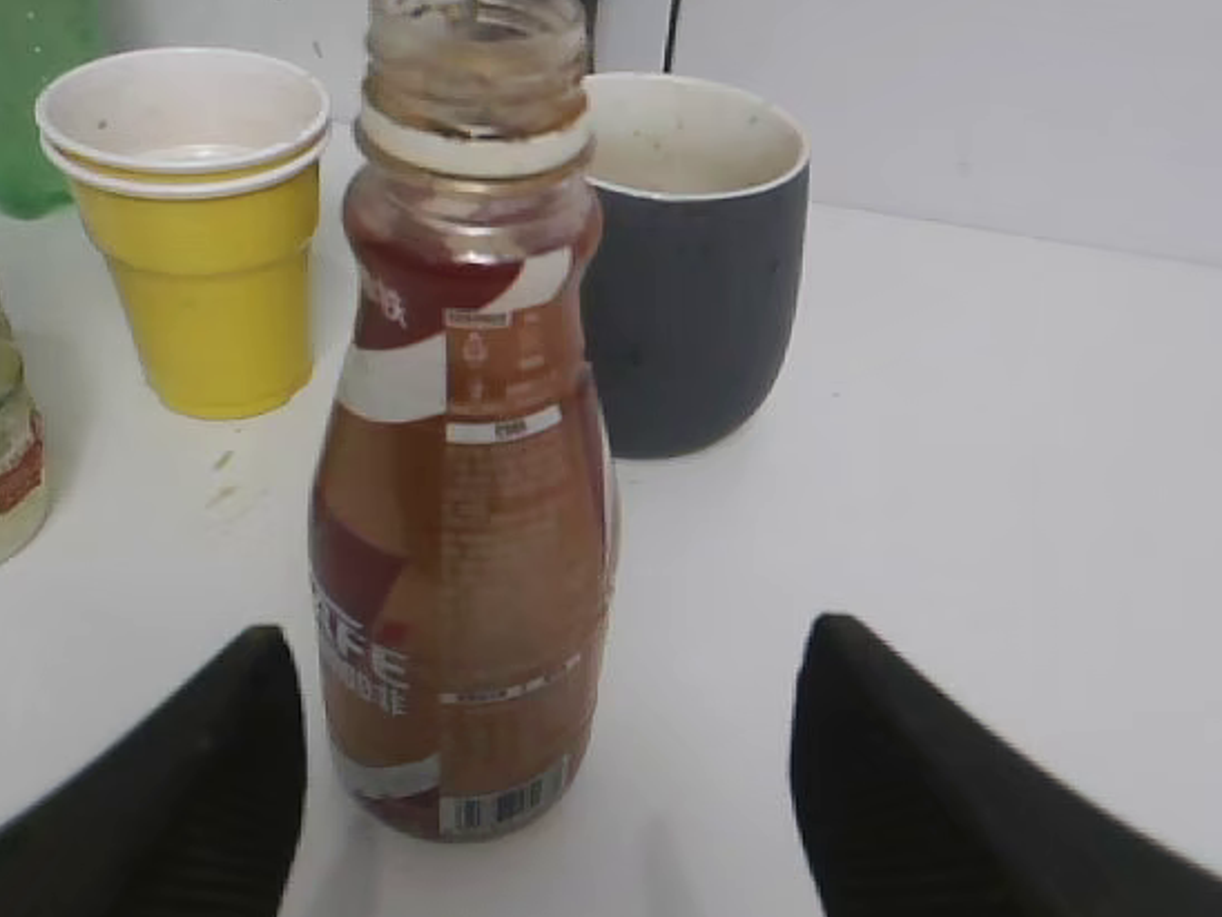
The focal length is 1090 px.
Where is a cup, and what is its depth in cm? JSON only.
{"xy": [699, 175], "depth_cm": 32.8}
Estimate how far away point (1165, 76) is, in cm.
39.2
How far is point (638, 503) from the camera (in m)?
0.303
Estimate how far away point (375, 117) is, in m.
0.138
